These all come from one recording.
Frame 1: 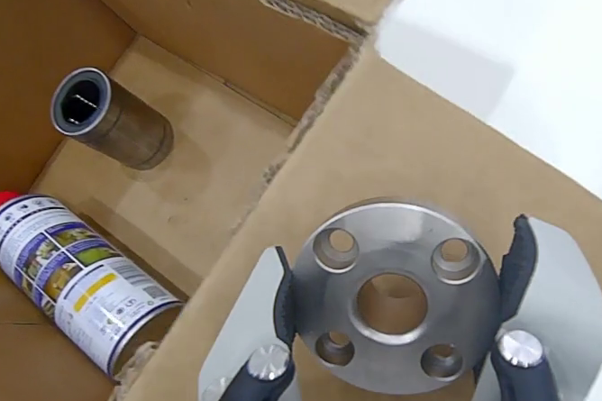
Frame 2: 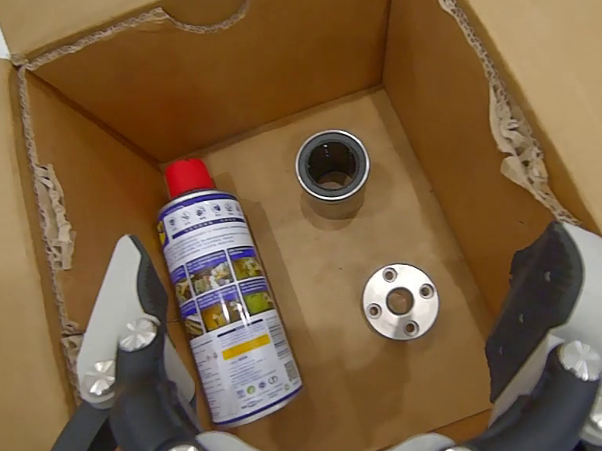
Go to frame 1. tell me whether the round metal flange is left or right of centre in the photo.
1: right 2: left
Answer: 1: right
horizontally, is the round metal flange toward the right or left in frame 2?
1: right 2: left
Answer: 1: right
